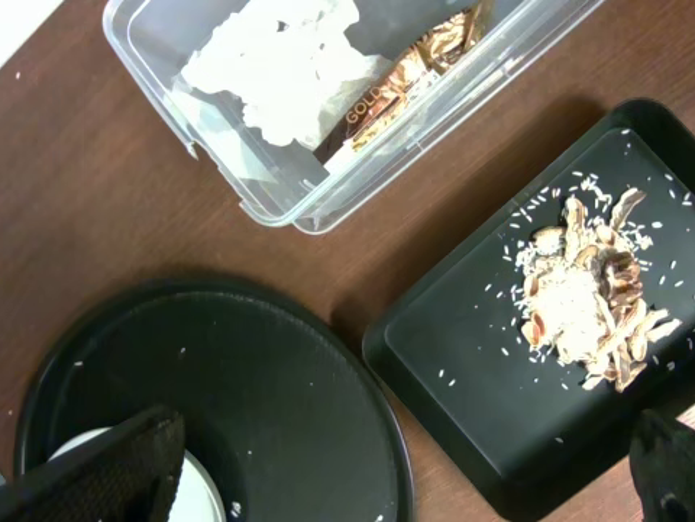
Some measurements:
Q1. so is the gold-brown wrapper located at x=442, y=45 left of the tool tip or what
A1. No.

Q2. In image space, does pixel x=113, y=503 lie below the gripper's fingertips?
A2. Yes.

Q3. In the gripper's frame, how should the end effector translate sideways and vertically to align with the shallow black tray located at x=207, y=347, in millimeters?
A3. The in-plane displacement from the gripper axis to the shallow black tray located at x=207, y=347 amounts to 172 mm left and 166 mm down.

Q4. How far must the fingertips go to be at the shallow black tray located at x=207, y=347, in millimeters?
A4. It measures 356 mm.

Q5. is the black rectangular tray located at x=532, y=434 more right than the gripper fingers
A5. Yes.

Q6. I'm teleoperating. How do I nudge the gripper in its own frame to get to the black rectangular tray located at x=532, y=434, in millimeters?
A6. It's 99 mm right, 207 mm down and 207 mm forward.

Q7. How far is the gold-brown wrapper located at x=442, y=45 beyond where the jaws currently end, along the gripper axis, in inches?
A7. Approx. 11.8 in.

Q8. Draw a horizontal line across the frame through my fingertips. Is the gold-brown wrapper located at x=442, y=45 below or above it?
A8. In the frame, the gold-brown wrapper located at x=442, y=45 is above the fingertips.

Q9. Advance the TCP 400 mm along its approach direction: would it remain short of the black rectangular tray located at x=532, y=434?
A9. No.

